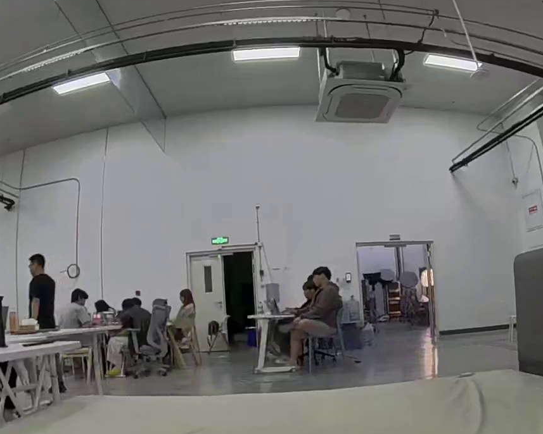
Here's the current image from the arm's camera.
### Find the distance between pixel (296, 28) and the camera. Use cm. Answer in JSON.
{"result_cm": 549.7}

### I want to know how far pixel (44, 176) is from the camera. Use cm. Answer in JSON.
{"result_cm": 798.2}

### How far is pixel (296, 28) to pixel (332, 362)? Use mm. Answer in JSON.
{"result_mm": 5259}

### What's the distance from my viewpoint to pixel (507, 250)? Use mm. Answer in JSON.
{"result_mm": 7181}

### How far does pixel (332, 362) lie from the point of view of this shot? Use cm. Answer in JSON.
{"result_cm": 481.9}

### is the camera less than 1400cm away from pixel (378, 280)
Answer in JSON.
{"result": true}

